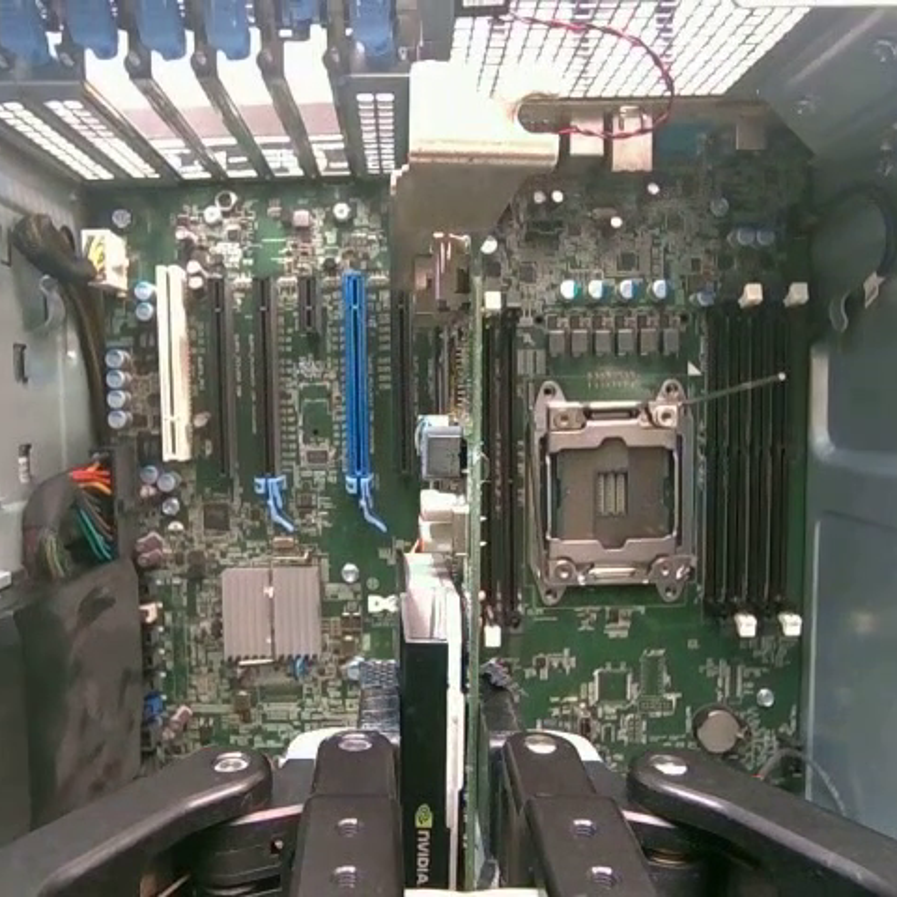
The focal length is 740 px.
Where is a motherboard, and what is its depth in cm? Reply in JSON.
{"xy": [309, 406], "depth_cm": 33.8}
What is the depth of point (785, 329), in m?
0.33
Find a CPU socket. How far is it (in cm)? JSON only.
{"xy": [612, 462], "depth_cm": 33.6}
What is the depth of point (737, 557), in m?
0.34
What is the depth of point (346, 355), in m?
0.33
